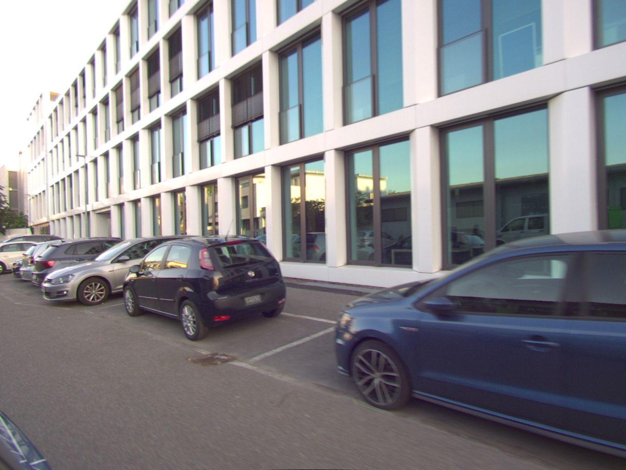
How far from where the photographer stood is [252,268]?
237 inches

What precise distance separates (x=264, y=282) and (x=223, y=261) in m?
0.72

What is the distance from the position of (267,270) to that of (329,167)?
450 centimetres

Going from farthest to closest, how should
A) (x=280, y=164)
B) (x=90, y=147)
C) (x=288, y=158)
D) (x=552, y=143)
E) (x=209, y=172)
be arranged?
(x=90, y=147), (x=209, y=172), (x=280, y=164), (x=288, y=158), (x=552, y=143)

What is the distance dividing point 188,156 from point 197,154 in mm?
384

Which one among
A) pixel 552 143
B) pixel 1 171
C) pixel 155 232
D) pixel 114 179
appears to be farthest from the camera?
pixel 1 171

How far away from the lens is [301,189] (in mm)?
11275

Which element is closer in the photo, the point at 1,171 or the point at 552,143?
the point at 552,143

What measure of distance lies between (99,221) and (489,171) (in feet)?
91.0

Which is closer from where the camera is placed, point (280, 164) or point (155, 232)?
point (280, 164)

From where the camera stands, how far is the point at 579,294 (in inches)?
97.0

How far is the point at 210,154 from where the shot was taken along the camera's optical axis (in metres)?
15.2

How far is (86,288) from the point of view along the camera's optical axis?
8.92m

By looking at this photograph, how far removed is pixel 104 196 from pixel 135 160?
18.4ft

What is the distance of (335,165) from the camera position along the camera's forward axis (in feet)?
32.2

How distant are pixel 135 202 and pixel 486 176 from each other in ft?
64.0

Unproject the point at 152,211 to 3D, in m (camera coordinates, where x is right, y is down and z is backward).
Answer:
(-8.17, -1.18, -19.98)

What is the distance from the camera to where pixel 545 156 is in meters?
6.42

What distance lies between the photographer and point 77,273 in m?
8.89

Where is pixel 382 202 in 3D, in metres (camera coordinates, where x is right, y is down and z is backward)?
(1.62, -0.74, -9.15)

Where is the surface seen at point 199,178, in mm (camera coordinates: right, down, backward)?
(-4424, -2140, -15222)

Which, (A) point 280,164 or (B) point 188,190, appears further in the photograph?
(B) point 188,190

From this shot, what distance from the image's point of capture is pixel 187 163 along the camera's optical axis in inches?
626
